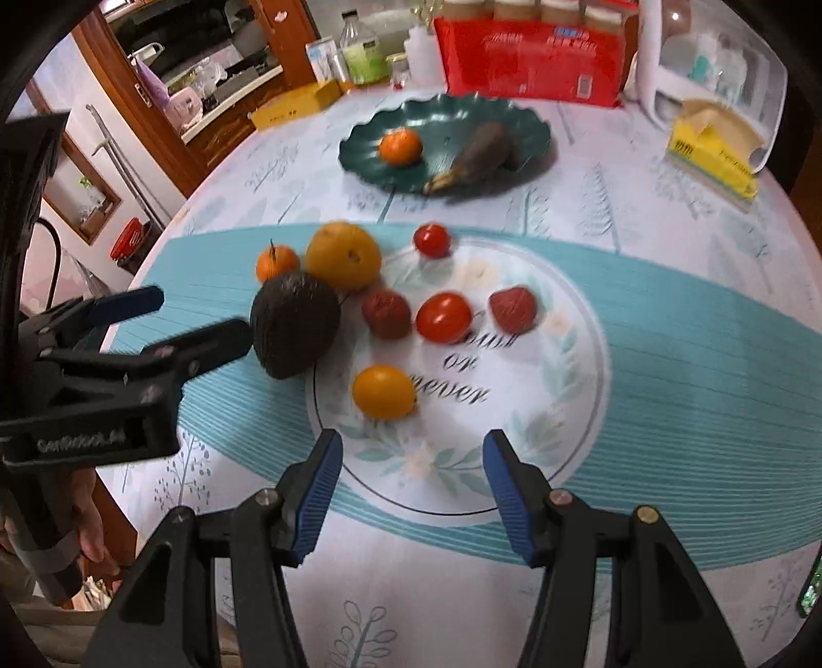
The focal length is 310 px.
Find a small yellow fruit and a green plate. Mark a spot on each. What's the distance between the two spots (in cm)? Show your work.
Small yellow fruit: at (382, 390), depth ~ 17.0 cm
Green plate: at (528, 128), depth ~ 27.7 cm
Gap across the image ~ 31.8 cm
Depth gap = 27.7 - 17.0 = 10.7 cm
Straight-line distance = sqrt(gap across the image**2 + depth gap**2) = sqrt(31.8**2 + 10.7**2) = 33.6 cm
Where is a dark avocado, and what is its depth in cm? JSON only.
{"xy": [296, 322], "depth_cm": 17.8}
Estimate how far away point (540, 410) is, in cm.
17.4
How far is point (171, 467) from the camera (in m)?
0.208
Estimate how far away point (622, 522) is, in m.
0.066
